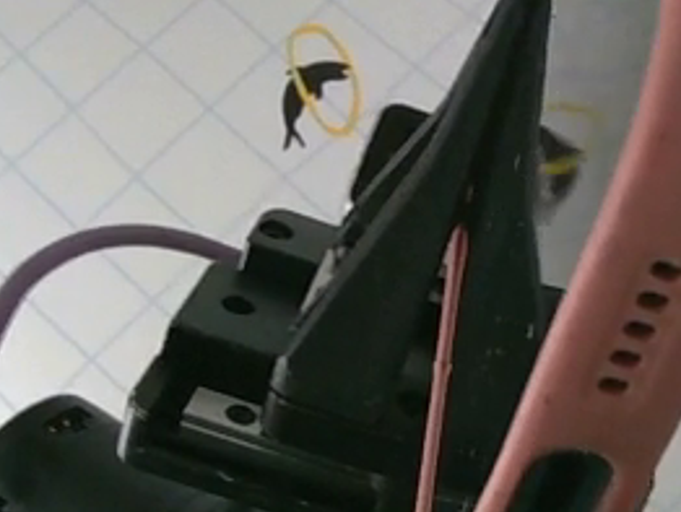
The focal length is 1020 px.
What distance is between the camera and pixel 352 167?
0.88 m

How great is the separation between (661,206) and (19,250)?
0.85 m

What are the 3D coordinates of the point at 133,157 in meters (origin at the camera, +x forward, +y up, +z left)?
(0.887, 0.084, 0.172)

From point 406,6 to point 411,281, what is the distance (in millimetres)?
791

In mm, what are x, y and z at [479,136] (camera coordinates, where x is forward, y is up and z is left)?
(166, 20, -23)

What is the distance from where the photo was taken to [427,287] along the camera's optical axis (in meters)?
0.17

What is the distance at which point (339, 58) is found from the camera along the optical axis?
0.91m

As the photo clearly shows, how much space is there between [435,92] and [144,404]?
2.407 ft

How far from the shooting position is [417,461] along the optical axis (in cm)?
17.8

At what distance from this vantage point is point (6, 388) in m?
0.83

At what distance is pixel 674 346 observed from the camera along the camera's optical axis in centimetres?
6.6

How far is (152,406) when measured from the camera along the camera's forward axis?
0.638 feet

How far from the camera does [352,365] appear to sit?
0.578ft

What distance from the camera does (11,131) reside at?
0.90 metres

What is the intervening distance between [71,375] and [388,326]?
0.69 metres

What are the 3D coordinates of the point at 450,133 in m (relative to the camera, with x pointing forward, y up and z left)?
(0.167, 0.020, -0.018)
